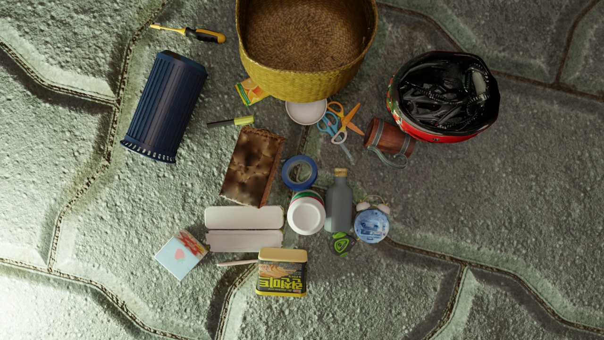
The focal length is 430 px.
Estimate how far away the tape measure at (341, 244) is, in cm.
113.1
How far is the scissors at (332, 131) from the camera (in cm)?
111.5
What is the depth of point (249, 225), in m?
1.13
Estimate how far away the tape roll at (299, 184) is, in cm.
110.2
